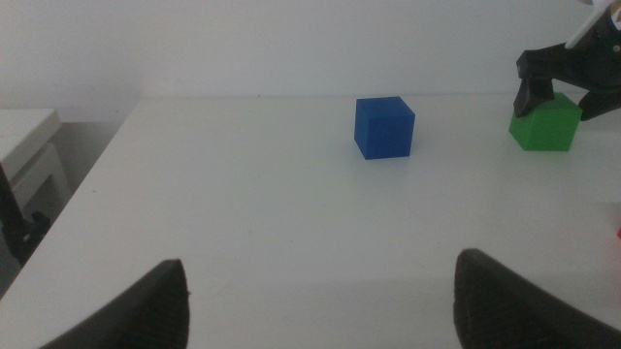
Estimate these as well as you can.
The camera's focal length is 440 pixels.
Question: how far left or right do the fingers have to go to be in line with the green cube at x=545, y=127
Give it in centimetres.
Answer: Roughly 25.2 centimetres to the right.

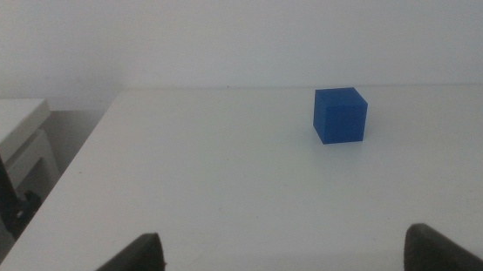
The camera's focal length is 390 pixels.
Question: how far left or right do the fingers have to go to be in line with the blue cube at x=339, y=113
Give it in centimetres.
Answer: Roughly 7.2 centimetres to the right.

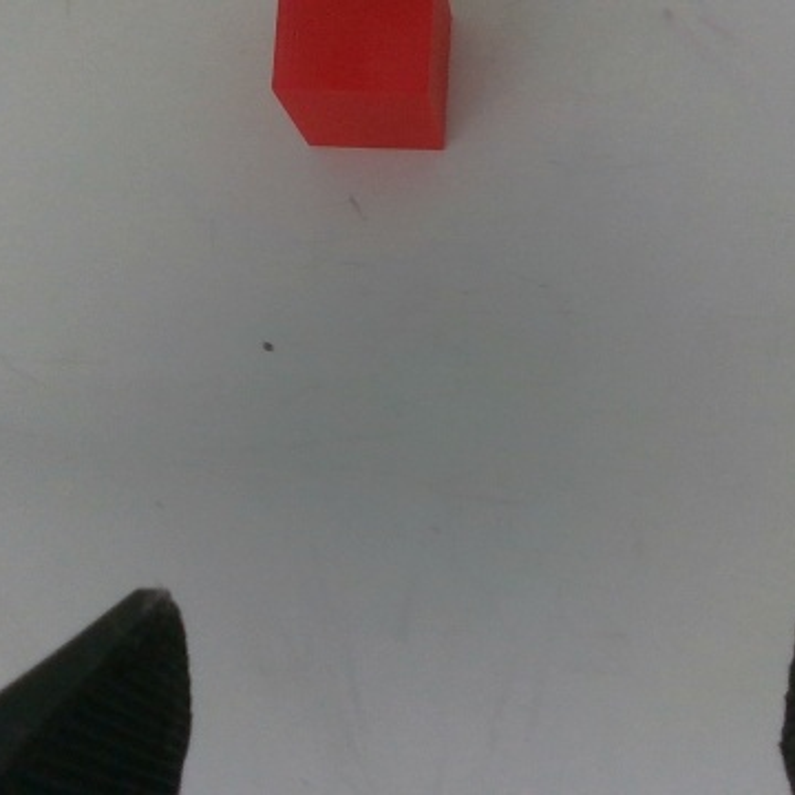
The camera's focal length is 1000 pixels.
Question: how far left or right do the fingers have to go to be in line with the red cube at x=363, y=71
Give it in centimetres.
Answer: Roughly 2.7 centimetres to the left.

